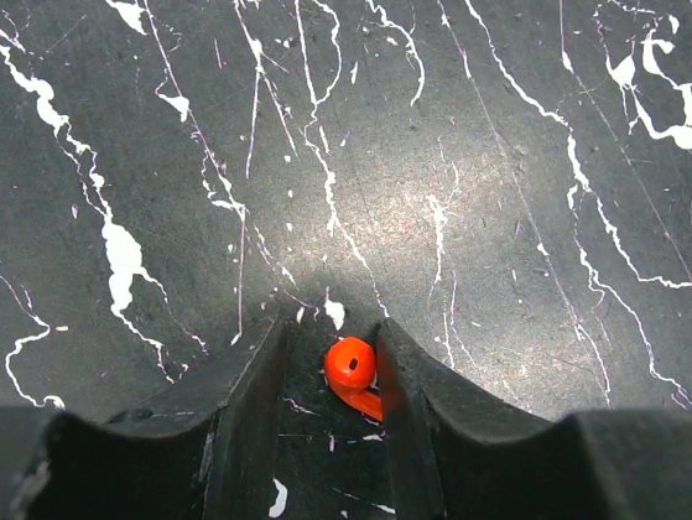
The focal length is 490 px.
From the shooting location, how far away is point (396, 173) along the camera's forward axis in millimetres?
156

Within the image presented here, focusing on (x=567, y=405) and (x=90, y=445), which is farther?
(x=567, y=405)

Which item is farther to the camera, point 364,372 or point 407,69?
point 407,69

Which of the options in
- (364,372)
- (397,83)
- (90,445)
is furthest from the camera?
(397,83)

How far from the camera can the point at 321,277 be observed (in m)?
0.153

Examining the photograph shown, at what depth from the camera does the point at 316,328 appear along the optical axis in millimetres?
151

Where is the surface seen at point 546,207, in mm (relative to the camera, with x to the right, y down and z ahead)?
(65, -17, 158)

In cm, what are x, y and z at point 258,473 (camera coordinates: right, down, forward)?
(-1.9, 4.6, 10.3)

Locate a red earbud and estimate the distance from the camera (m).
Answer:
[348, 364], 0.134 m

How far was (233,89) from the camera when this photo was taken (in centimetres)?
15.5

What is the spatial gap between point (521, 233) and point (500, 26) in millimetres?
69

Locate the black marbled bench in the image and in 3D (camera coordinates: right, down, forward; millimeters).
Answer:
[506, 154], at (52, -34, 159)

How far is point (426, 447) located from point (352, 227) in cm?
9.1

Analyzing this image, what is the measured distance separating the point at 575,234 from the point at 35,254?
0.171 metres

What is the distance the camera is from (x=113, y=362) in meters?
0.147

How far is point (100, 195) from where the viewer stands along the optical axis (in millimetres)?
151

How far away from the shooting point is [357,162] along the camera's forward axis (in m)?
0.156

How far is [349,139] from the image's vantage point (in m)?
0.156

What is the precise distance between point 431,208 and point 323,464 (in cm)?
8.7
